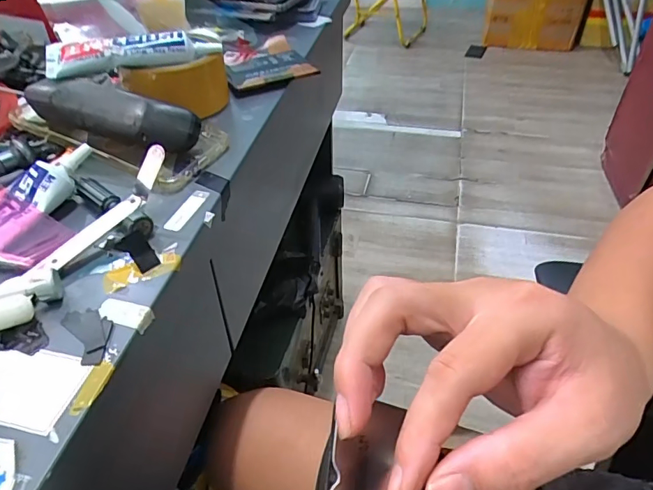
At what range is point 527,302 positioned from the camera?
19.7cm

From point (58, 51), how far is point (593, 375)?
17.12 inches

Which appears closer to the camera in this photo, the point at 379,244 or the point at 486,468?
the point at 486,468

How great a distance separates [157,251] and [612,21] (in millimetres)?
2484

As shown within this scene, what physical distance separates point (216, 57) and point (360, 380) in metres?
0.35

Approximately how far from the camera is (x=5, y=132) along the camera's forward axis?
393mm

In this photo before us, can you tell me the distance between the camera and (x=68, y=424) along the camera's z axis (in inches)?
8.53

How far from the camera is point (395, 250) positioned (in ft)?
4.50

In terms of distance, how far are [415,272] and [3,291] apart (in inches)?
44.82

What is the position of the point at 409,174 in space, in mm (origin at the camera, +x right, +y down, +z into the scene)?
(297, -250, 1669)

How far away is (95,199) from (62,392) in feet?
0.47

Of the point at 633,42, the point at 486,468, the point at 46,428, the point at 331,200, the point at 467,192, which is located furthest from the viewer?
the point at 633,42

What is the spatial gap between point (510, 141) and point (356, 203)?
0.75 m

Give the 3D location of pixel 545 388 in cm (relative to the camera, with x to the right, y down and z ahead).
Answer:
(9.0, 5.9, 19.3)

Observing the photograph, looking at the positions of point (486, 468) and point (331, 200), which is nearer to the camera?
point (486, 468)

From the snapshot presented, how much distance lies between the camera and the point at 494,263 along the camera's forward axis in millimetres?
1316

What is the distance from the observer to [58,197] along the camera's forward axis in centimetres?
31.9

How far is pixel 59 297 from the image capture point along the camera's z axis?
268 millimetres

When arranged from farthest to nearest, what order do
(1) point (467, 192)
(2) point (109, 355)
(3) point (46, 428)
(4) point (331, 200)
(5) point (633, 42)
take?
1. (5) point (633, 42)
2. (1) point (467, 192)
3. (4) point (331, 200)
4. (2) point (109, 355)
5. (3) point (46, 428)

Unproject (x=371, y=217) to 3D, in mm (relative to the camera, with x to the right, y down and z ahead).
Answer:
(145, -89, 1515)

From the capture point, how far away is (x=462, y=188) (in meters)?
1.57

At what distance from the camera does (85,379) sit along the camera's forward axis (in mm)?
234

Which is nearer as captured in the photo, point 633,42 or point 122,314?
point 122,314
